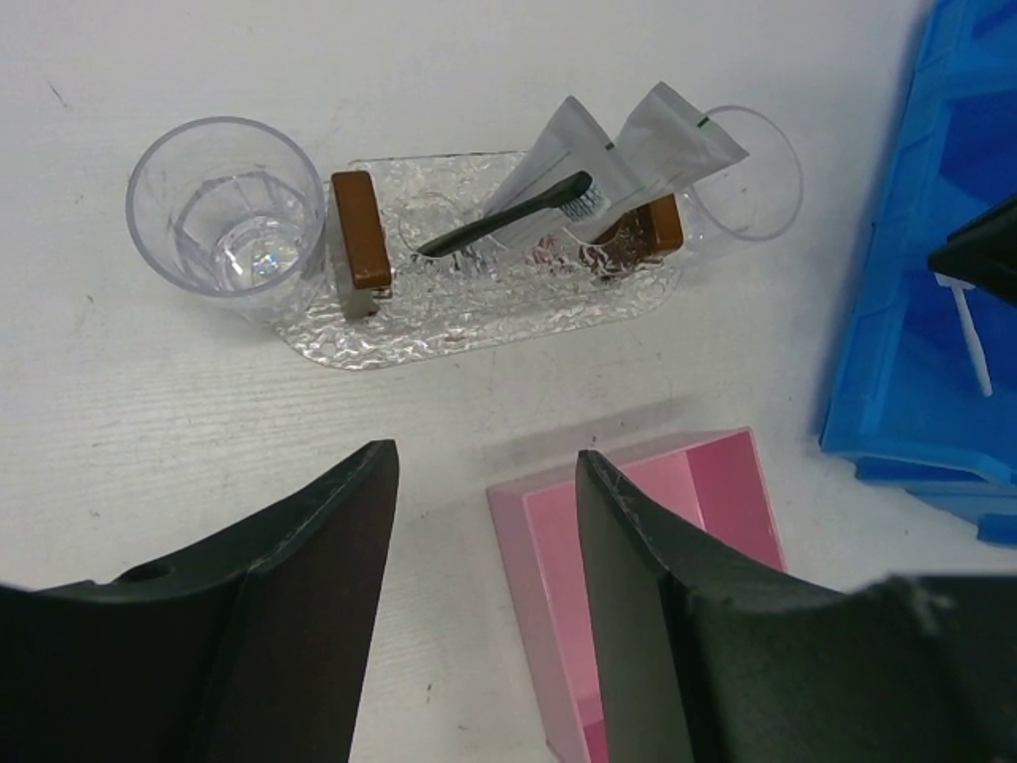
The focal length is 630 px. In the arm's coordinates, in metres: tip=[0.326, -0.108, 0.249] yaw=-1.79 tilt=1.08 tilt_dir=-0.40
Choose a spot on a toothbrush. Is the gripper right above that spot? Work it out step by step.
Toothbrush: at (574, 194)
Spot straight below the gripper: (374, 477)
Gap right in the picture ≈ 0.043 m
Gap up in the picture ≈ 0.096 m
Picture right, in the arm's axes = (cos(yaw), sin(yaw)) = (cos(-1.79), sin(-1.79)) = (-0.217, -0.976)
Picture up, in the arm's axes = (-sin(yaw), cos(yaw)) = (0.976, -0.217)
Move = gap right · picture right + gap up · picture up = 0.043 · (-0.217, -0.976) + 0.096 · (0.976, -0.217) = (0.084, -0.063) m
New position = tip + move = (0.326, -0.108) + (0.084, -0.063) = (0.410, -0.171) m
Length of the move = √(0.084² + (-0.063)²) = 0.105 m
Lined up (within 0.02 m)? 0.105 ≥ 0.02, so no
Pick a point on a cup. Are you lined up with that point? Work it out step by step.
Cup: at (224, 191)
Spot straight below the gripper: (374, 477)
Gap right in the picture ≈ -0.090 m
Gap up in the picture ≈ 0.148 m
Picture right, in the arm's axes = (cos(yaw), sin(yaw)) = (cos(-1.79), sin(-1.79)) = (-0.217, -0.976)
Picture up, in the arm's axes = (-sin(yaw), cos(yaw)) = (0.976, -0.217)
Move = gap right · picture right + gap up · picture up = -0.090 · (-0.217, -0.976) + 0.148 · (0.976, -0.217) = (0.164, 0.056) m
New position = tip + move = (0.326, -0.108) + (0.164, 0.056) = (0.490, -0.052) m
Length of the move = √(0.164² + 0.056²) = 0.173 m
Lined up (within 0.02 m)? 0.173 ≥ 0.02, so no
